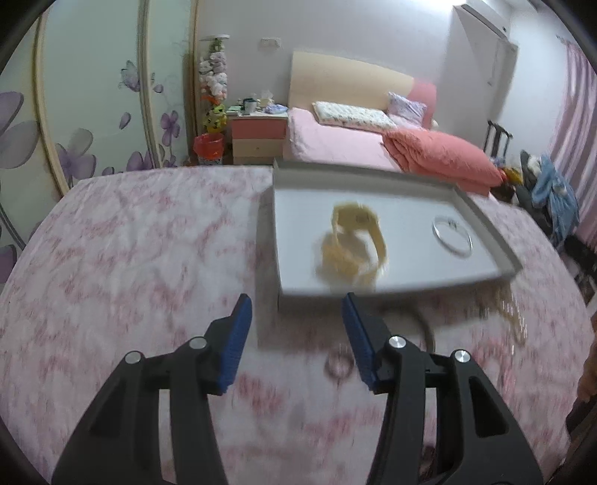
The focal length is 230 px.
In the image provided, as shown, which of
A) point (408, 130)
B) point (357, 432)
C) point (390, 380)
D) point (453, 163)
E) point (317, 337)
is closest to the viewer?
point (390, 380)

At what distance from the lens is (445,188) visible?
336 mm

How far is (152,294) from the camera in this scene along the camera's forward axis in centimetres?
16.8

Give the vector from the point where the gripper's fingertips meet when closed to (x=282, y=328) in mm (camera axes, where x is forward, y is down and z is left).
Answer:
(35, 29, 12)

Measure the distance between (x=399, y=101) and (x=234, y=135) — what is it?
1501mm

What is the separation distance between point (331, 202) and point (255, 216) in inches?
3.97

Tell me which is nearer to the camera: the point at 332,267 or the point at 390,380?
the point at 390,380

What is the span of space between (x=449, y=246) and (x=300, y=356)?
0.761 ft

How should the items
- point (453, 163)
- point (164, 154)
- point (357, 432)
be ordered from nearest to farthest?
1. point (357, 432)
2. point (453, 163)
3. point (164, 154)

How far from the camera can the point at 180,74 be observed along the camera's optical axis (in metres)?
1.235

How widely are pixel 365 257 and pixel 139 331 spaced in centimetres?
21.9

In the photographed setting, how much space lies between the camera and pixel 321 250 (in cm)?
22.6

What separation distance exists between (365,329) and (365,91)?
2191 millimetres

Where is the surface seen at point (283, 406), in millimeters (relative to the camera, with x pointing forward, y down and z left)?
(122, 107, 9)

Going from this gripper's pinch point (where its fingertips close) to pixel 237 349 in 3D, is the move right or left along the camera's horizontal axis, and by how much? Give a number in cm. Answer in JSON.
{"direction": "left", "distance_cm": 2.4}

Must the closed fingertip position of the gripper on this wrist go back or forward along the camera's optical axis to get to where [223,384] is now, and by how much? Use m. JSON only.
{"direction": "back", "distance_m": 0.067}

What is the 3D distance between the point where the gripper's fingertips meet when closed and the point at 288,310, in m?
0.038

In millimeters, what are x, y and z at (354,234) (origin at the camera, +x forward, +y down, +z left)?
(247, -9, -62)

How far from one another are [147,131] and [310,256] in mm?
1422

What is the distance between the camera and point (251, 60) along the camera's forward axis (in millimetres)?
1470

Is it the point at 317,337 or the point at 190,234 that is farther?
the point at 190,234

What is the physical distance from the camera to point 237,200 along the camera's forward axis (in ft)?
0.901

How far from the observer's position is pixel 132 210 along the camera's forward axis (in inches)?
9.61

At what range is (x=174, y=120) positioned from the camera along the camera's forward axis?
135.9 cm

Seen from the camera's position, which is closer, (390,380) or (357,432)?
(390,380)

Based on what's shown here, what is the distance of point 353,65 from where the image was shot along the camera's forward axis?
1.512m

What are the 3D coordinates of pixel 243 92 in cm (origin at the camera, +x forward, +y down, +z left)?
(166.7, -132.9, 48.0)
